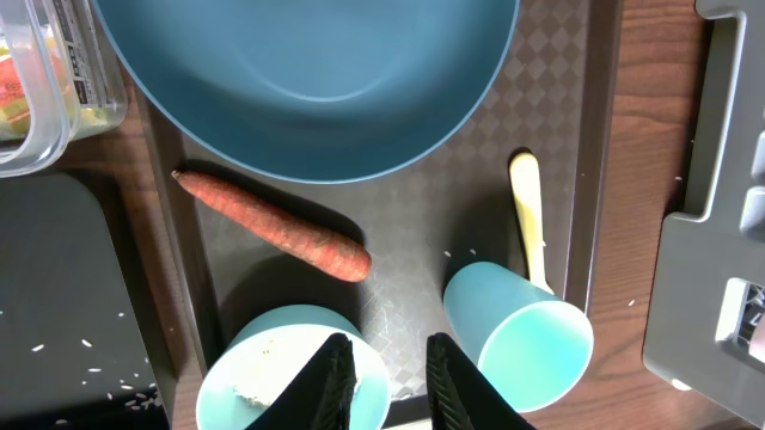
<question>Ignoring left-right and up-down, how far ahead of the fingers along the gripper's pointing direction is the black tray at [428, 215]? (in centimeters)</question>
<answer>Roughly 17.9 centimeters ahead of the tips.</answer>
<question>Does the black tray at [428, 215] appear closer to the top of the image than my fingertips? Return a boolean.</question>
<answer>True.</answer>
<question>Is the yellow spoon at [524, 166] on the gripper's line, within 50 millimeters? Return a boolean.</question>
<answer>false</answer>
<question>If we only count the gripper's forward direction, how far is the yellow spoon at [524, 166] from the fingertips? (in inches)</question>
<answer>Around 7.6 inches to go.</answer>
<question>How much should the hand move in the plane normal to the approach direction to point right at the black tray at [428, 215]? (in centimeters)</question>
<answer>It's 3.1 centimeters right and 5.0 centimeters down.</answer>
